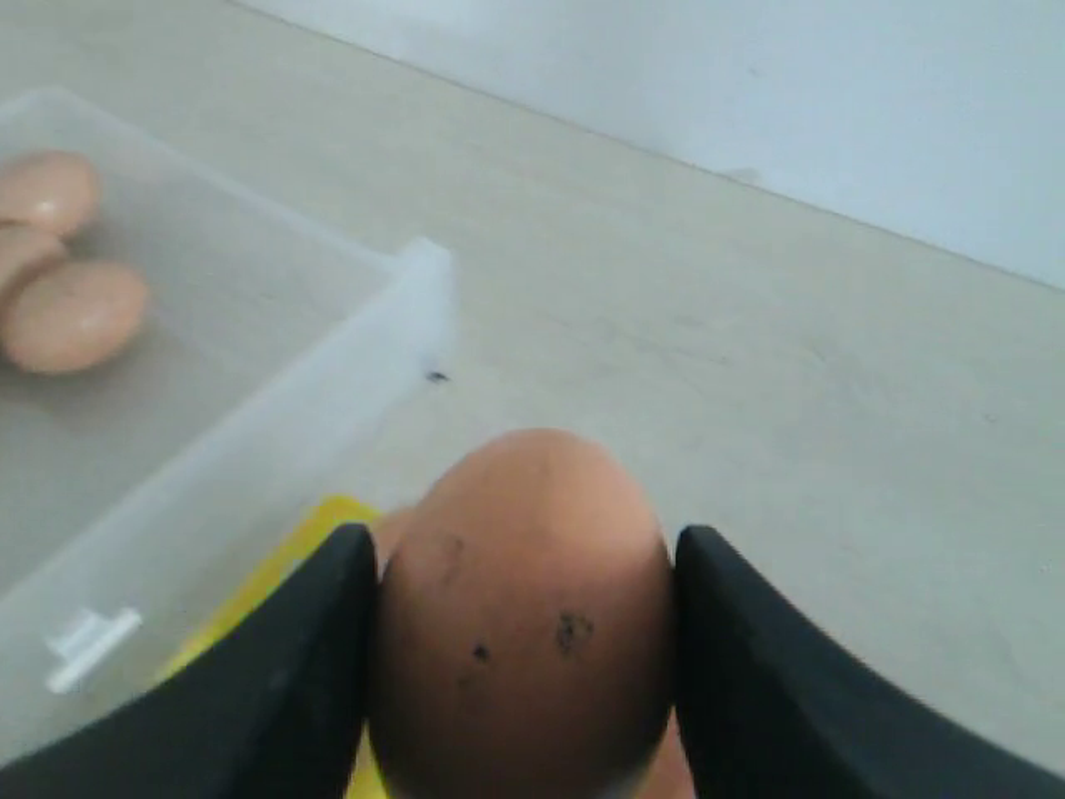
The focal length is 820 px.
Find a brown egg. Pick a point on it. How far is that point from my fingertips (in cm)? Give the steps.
Where the fingertips would meet: at (526, 583), depth ≈ 12.0 cm
Brown egg: at (523, 656), depth ≈ 8.9 cm
Ahead = object depth - fingertip depth = 8.9 - 12.0 = -3.1 cm
Right of the fingertips ≈ 0.0 cm
Down from the fingertips ≈ 0.0 cm
Total distance = √(ahead² + right² + down²) = √((-3.1)² + 0.0² + 0.0²) = 3.1 cm
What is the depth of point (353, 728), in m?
0.104
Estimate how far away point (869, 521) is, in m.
0.336
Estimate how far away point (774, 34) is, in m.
0.408
